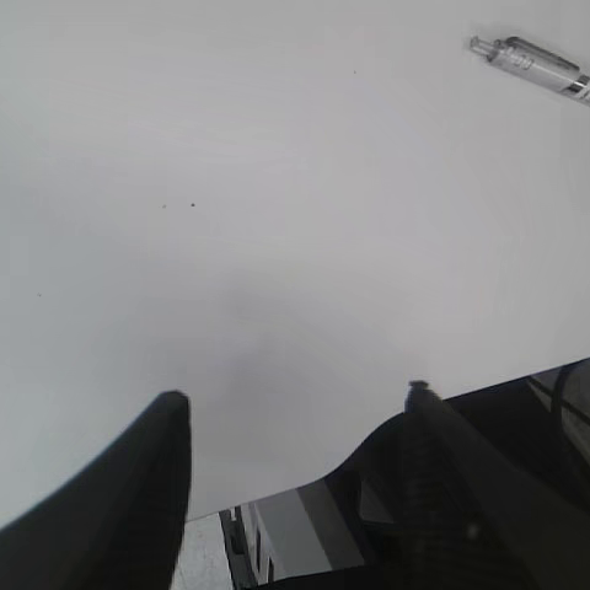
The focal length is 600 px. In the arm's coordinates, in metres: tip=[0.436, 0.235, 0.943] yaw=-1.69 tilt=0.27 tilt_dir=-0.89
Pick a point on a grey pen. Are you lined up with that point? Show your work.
Grey pen: at (521, 58)
Going straight down, the gripper lands at: (222, 277)
Offset right in the image ≈ 0.145 m
Offset up in the image ≈ 0.105 m
Image right, in the arm's axes = (cos(yaw), sin(yaw)) = (cos(-1.69), sin(-1.69)) = (-0.119, -0.993)
Image up, in the arm's axes = (-sin(yaw), cos(yaw)) = (0.993, -0.119)
Move = offset right × image right + offset up × image up = 0.145 × (-0.119, -0.993) + 0.105 × (0.993, -0.119) = (0.087, -0.156) m
New position = tip + move = (0.436, 0.235) + (0.087, -0.156) = (0.523, 0.079) m
Length of the move = √(0.087² + (-0.156)²) = 0.179 m
Lined up (within 0.02 m)? 0.179 ≥ 0.02, so no
